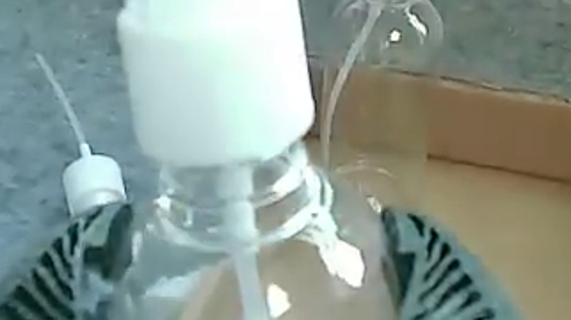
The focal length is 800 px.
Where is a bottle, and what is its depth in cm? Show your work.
Pixel: (388, 27)
Edge pixels: (332, 19), (441, 35)
Apparent size = √((441 - 332)² + (35 - 19)²) = 110 px
Physical size ≈ 3.9 cm
Distance from the camera = focal length · physical size / apparent size = 800 · 3.9 / 110 = 28.4 cm
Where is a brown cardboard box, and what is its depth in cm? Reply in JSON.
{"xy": [566, 194], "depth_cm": 33.1}
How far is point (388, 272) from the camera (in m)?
0.11
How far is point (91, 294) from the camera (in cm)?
10.4
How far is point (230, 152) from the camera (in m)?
0.10
